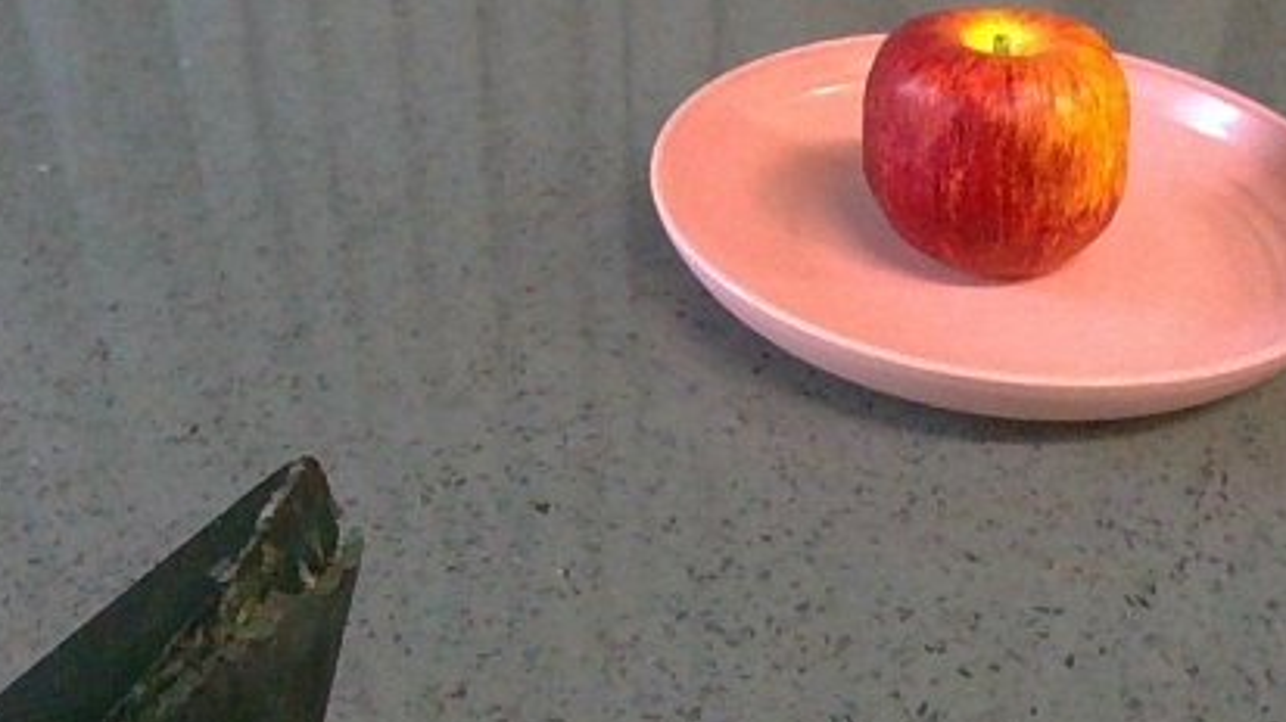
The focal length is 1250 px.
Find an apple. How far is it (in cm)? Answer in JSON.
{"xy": [991, 135], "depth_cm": 29.6}
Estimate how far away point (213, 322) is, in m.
0.323
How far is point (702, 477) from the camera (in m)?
0.271
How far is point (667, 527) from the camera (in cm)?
25.8
